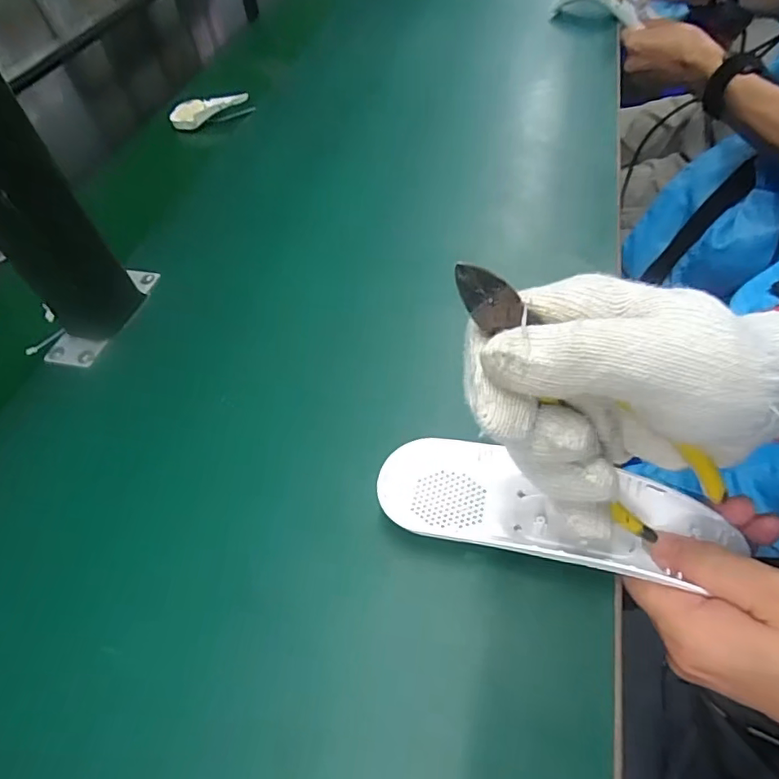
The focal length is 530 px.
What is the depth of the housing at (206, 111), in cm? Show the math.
Endpoints: (174, 128), (246, 92)
Actual size ≈ 9.2 cm
Size in the image = √((246 - 174)² + (128 - 92)²) = 80 px
Distance from the camera = focal length · actual size / size in the image = 530 · 9.2 / 80 = 61.0 cm
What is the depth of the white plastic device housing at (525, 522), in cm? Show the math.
Endpoints: (378, 472), (751, 552)
Actual size ≈ 19.1 cm
Size in the image = √((751 - 378)² + (552 - 472)²) = 381 px
Distance from the camera = focal length · actual size / size in the image = 530 · 19.1 / 381 = 26.6 cm
